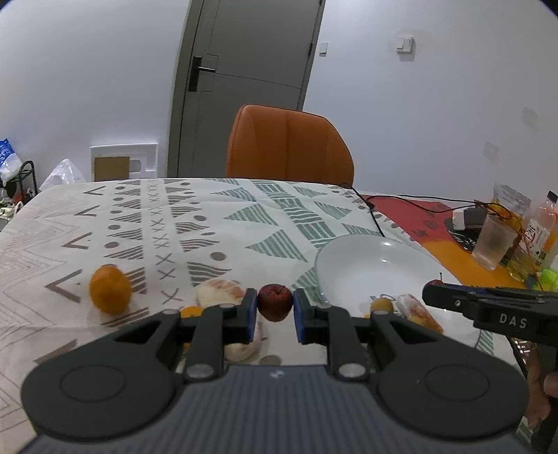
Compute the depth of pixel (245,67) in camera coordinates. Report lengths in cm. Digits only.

140.4

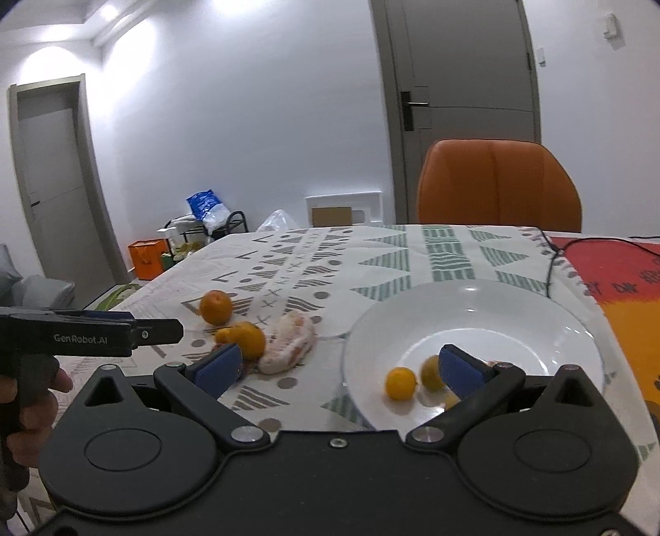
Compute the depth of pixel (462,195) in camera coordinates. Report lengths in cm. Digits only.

72.7

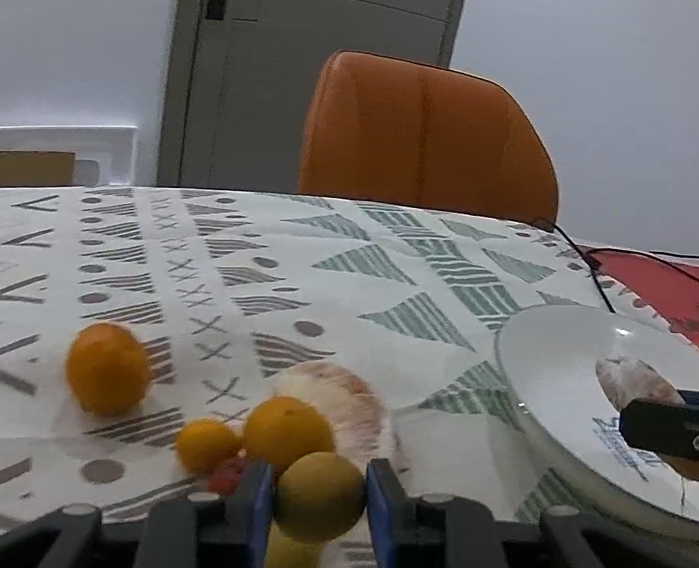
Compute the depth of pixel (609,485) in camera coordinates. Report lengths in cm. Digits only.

21.5

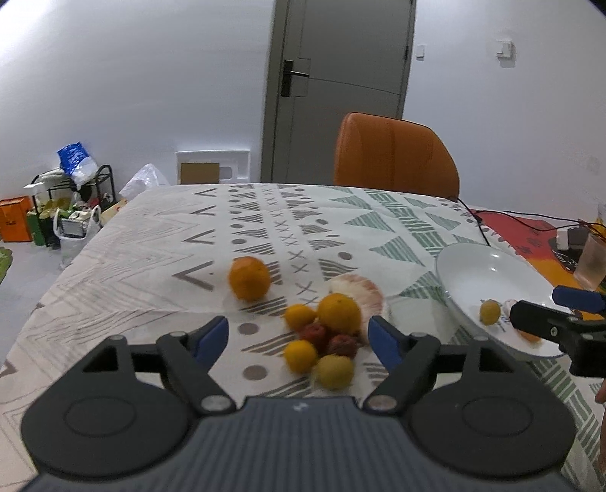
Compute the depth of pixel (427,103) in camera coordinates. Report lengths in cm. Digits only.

138.9

